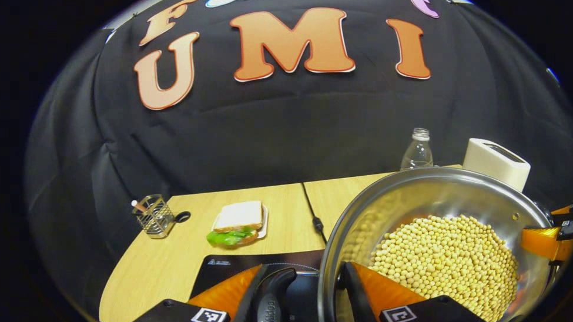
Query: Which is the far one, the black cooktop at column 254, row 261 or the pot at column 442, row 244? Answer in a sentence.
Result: The black cooktop is the more distant one.
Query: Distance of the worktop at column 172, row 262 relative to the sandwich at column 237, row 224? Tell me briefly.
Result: Best guess: 0.197 m.
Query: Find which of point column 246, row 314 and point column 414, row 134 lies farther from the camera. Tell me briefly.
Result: Farther: point column 414, row 134
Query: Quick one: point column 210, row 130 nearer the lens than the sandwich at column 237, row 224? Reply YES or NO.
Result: NO
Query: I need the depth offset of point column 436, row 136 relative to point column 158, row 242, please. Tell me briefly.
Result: Around 0.124 m deeper.
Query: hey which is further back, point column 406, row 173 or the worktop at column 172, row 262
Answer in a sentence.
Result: The worktop at column 172, row 262 sits farther back.
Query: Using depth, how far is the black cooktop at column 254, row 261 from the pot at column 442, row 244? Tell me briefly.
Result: Best guess: 0.279 m.
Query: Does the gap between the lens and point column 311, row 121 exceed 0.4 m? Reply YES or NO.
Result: YES
